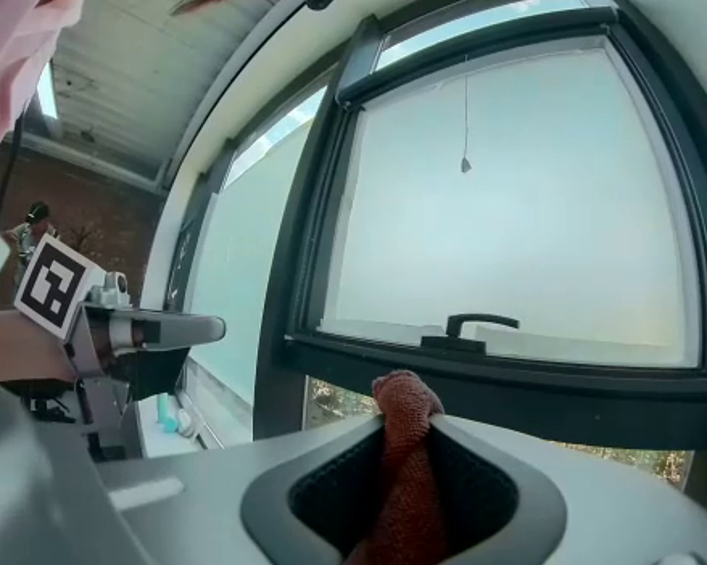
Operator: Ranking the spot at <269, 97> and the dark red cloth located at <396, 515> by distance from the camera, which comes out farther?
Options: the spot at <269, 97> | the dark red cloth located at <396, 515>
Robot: the spot at <269, 97>
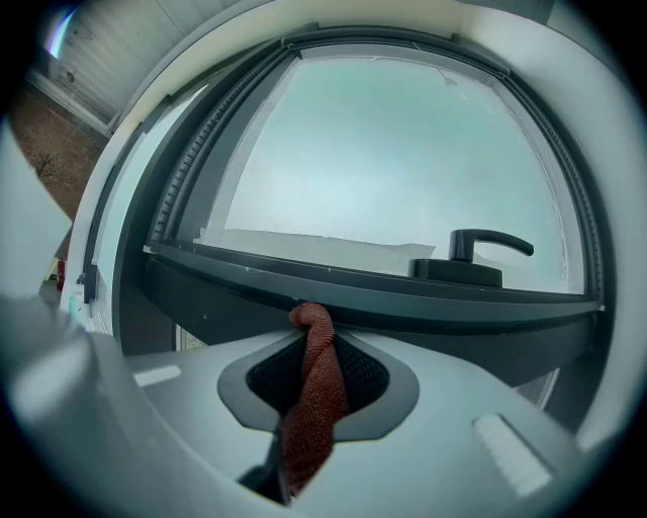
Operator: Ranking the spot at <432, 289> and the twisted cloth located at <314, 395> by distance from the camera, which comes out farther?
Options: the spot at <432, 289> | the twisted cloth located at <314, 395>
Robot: the spot at <432, 289>
